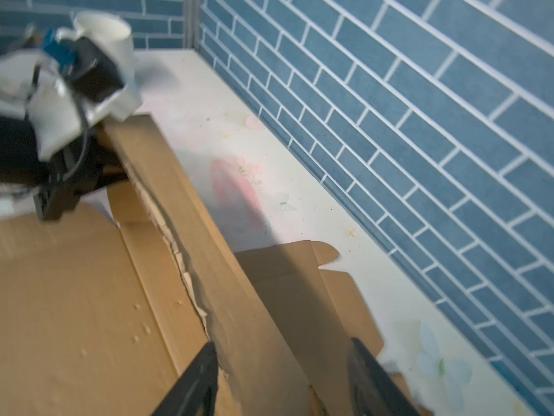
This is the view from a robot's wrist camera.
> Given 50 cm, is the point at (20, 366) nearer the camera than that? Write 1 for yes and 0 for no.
1
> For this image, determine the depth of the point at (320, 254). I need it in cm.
42.0 cm
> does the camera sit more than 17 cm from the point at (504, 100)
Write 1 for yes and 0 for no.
1
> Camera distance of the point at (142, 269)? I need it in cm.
31.5 cm
